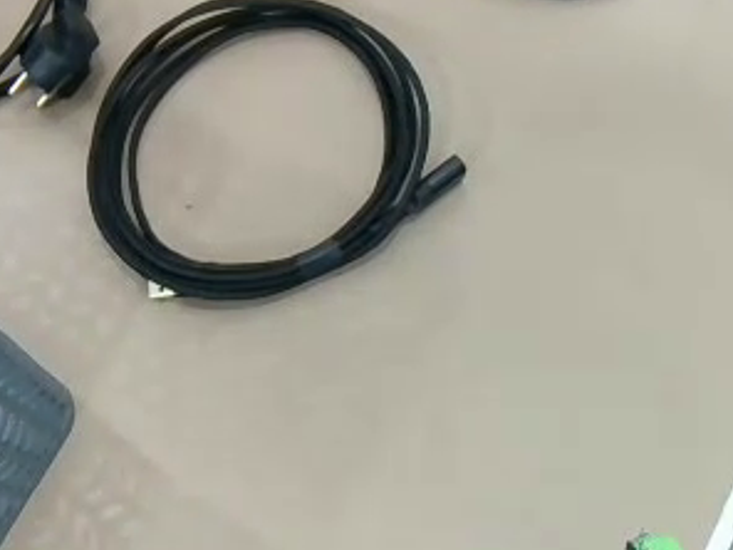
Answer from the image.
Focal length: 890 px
The surface at x=600, y=464 is how far from the camera?
=> 15.2 inches
In this picture, how far from the camera is the surface at x=714, y=491?
=> 14.9 inches
The surface at x=95, y=365 is how far from the camera?
=> 16.2 inches
What depth does the camera see the surface at x=481, y=236 at?
=> 16.8 inches
The surface at x=615, y=444 closer than the surface at x=209, y=130? Write 1 for yes and 0 for no.
=> 1
need distance the surface at x=615, y=444 to the surface at x=600, y=464
=> 0.5 inches
